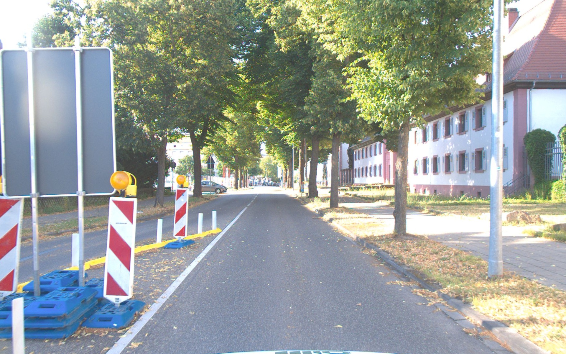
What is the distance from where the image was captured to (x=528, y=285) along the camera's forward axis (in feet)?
20.9

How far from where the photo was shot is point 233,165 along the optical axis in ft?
241

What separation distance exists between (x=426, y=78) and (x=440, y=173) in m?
34.4

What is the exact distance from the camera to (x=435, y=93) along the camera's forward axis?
37.0 ft

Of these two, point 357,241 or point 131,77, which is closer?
point 357,241

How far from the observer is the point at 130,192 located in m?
30.7

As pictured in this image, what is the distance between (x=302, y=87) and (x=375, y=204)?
28.3 ft

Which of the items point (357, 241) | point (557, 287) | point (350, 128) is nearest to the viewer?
point (557, 287)

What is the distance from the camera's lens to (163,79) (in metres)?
22.6

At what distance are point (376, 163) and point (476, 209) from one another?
4893 cm

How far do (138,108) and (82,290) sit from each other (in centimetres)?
1649

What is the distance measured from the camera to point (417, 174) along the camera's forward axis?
50.0m

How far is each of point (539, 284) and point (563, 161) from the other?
70.0ft

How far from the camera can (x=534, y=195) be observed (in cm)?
2654

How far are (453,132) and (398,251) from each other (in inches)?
1304

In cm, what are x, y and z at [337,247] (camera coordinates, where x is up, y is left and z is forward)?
(-163, -115, 1104)

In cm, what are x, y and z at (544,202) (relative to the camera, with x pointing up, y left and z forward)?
(-136, -1296, 2397)

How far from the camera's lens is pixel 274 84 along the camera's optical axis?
108ft

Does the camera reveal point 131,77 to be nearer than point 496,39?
No

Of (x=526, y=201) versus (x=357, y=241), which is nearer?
(x=357, y=241)

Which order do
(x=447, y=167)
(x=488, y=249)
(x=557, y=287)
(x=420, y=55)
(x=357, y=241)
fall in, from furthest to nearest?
1. (x=447, y=167)
2. (x=357, y=241)
3. (x=420, y=55)
4. (x=488, y=249)
5. (x=557, y=287)

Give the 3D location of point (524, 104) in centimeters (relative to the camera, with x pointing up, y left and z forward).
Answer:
(416, -1482, 2973)

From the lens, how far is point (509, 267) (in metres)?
7.68
